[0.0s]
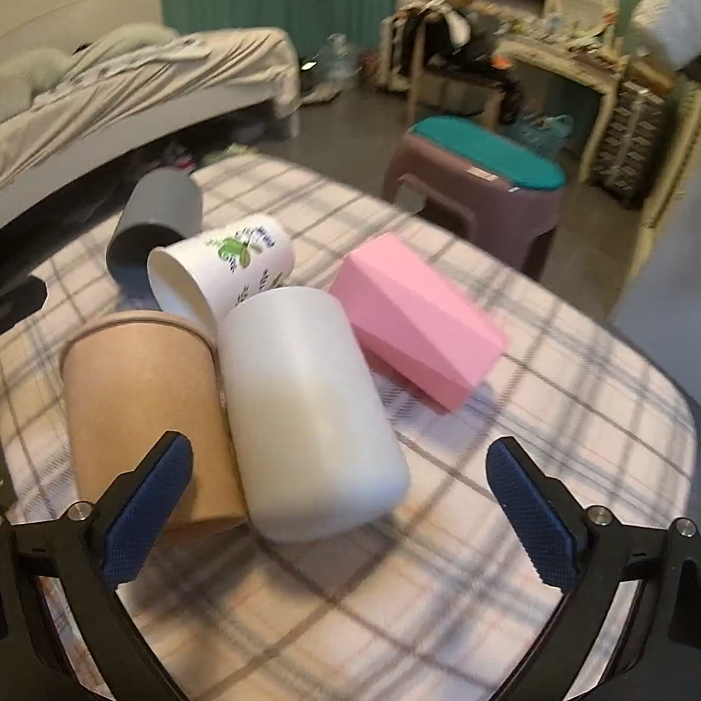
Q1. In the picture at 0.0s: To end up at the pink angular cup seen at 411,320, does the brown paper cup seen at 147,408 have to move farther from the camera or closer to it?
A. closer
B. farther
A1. B.

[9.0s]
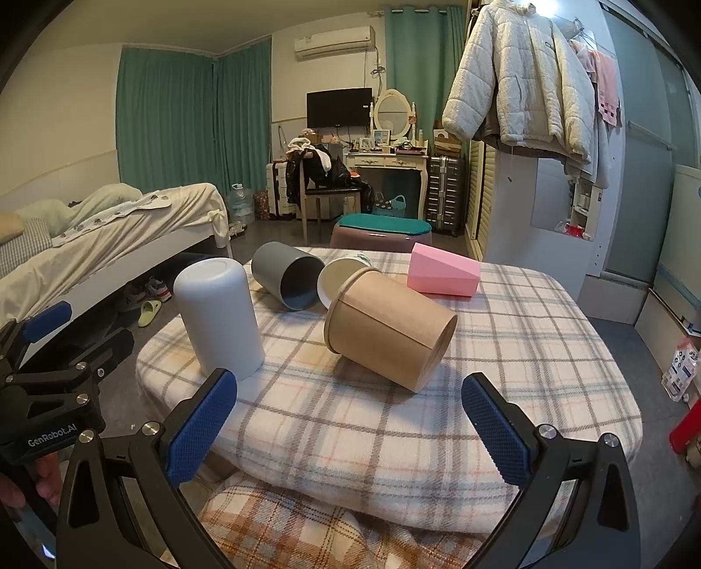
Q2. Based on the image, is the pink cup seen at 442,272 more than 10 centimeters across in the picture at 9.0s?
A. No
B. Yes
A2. A.

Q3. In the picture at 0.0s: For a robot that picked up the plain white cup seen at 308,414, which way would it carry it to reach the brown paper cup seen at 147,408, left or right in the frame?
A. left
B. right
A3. A.

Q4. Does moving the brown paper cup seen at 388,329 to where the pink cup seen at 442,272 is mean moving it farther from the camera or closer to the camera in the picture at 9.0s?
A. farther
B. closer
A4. A.

